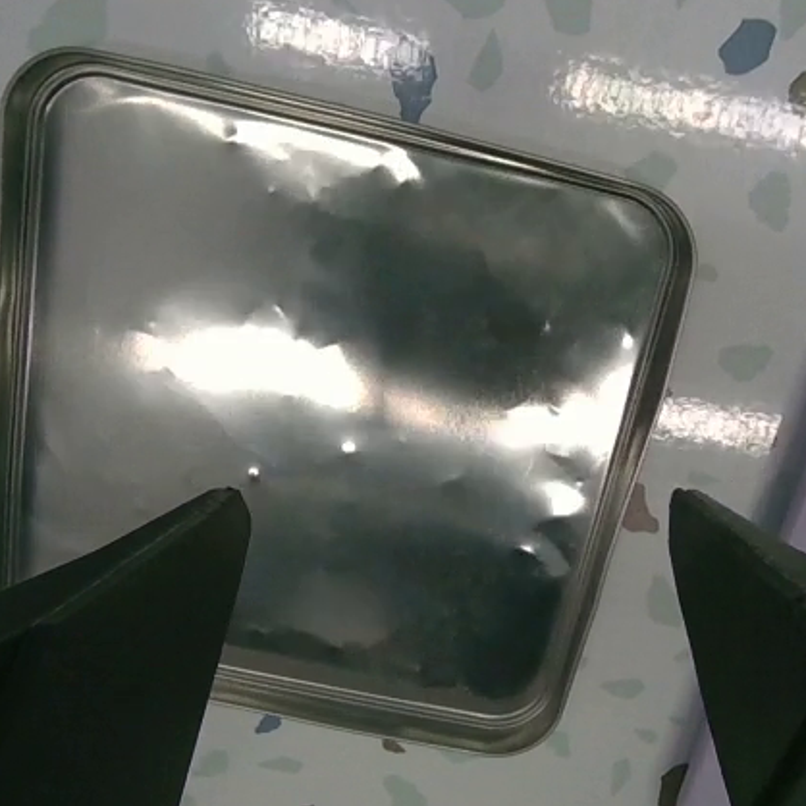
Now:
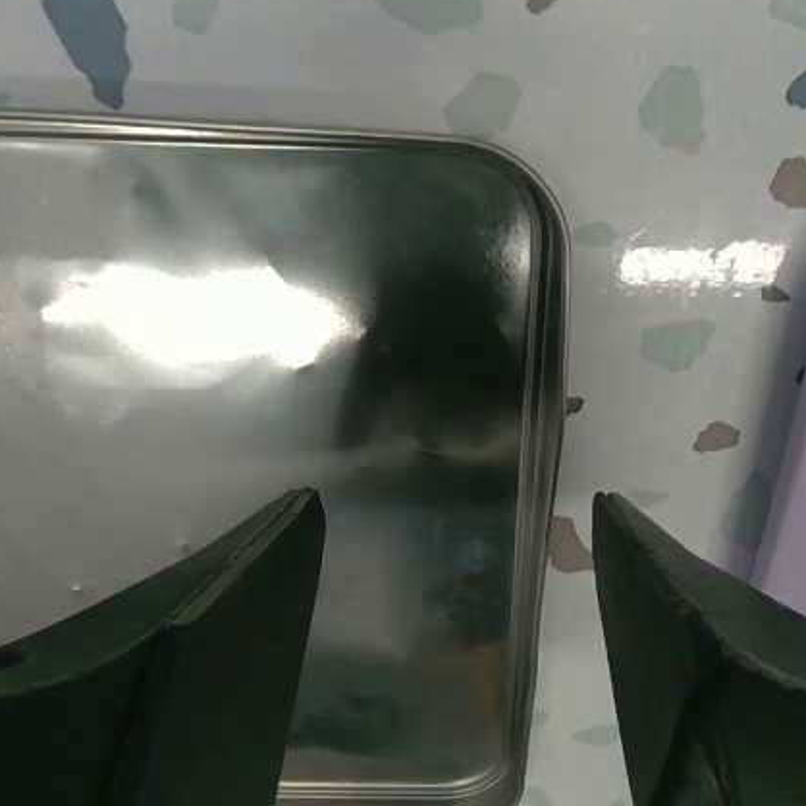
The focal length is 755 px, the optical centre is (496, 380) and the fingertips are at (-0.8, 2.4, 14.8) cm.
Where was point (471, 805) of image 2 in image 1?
[508, 734]
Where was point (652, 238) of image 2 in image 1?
[742, 283]
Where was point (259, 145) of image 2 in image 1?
[499, 166]
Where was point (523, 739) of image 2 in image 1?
[568, 681]
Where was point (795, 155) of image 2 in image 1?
out of view
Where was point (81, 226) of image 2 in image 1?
[362, 199]
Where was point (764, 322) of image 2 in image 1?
out of view
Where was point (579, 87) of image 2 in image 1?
[714, 173]
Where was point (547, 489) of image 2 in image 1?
[629, 472]
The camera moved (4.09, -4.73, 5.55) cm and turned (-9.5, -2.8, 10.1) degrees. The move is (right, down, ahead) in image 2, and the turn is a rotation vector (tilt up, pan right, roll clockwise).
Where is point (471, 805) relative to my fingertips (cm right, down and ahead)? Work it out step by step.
Same point in image 1: (508, 734)
Lens distortion: small
With the camera's turn undone = (508, 734) rotated by (9.5, 2.8, -10.1) degrees = (591, 583)
Parallax in y = 583 - 805 = -222 px
Pixels from centre = 583 - 380 = 203 px
Depth = (focal length * move down - pixels from centre * move ahead) / parallax = (755 * (-4.73) - 203 * 5.55) / (-222) = (-3571.15 - 1126.65) / (-222) = -4697.8 / (-222) = 21.2 cm
Right of the camera: about -0.7 cm
Down from the camera: about 12.1 cm
From the fingertips = (right, down, depth) - fingertips = (-0.7, 12.1, 21.2) - (-0.8, 2.4, 14.8) = (0.1, 9.7, 6.4) cm
Between the fingers? no
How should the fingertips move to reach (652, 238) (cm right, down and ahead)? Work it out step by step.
Same point in image 1: (742, 283)
Lens distortion: small
With the camera's turn undone = (742, 283) rotated by (9.5, 2.8, -10.1) degrees = (761, 101)
Parallax in y = 101 - 238 = -137 px
Pixels from centre = 101 - 380 = -279 px
Depth = (focal length * move down - pixels from centre * move ahead) / parallax = (755 * (-4.73) - (-279) * 5.55) / (-137) = (-3571.15 - (-1548.45)) / (-137) = -2022.7 / (-137) = 14.8 cm
Right of the camera = (x - centre x) * depth / focal length = (652 - 496) * 14.8 / 755 = 3.1 cm
Down from the camera = (y - centre y) * depth / focal length = (238 - 380) * 14.8 / 755 = -2.8 cm
From the fingertips = (right, down, depth) - fingertips = (3.1, -2.8, 14.8) - (-0.8, 2.4, 14.8) = (3.9, -5.2, 0.0) cm
Between the fingers? no
